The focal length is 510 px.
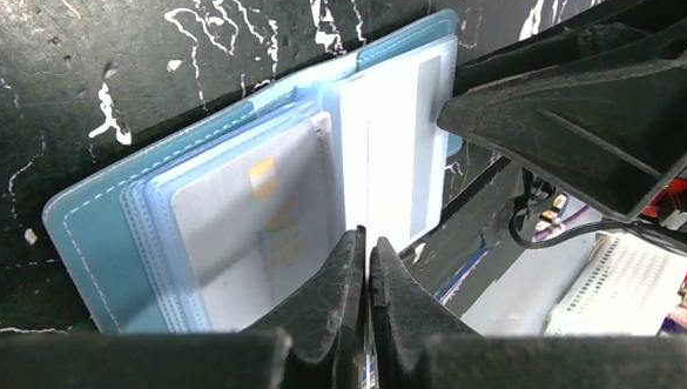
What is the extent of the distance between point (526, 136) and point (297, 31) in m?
0.095

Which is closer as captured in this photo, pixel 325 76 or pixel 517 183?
pixel 325 76

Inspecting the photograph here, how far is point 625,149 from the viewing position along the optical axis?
174mm

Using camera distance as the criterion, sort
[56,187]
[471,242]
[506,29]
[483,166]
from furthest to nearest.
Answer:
[471,242] > [483,166] > [506,29] > [56,187]

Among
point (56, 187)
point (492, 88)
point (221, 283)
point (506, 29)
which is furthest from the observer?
point (506, 29)

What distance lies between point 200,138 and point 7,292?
0.056 m

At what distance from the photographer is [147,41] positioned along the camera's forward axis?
11.7 cm

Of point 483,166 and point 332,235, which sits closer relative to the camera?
point 332,235

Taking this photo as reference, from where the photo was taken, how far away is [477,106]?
18.4 cm

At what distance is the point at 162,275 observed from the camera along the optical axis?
13.7cm

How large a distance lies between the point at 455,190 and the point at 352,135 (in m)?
0.132

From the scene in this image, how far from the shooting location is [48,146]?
11.2cm

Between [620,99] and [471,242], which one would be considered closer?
[620,99]

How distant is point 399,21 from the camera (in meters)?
0.182

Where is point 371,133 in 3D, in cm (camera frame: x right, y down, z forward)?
(1.0, -2.1, 17.5)

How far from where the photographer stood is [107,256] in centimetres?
12.5

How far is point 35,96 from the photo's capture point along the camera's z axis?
106 millimetres

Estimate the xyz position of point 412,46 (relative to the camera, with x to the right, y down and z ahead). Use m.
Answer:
(0.026, -0.055, 0.184)

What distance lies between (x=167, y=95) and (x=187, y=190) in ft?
0.079

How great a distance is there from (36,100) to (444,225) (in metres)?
0.228

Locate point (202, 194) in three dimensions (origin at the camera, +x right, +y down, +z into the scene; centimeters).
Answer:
(-3.6, 0.0, 13.3)

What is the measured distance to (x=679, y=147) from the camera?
16.3 cm

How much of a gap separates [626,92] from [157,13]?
0.147m
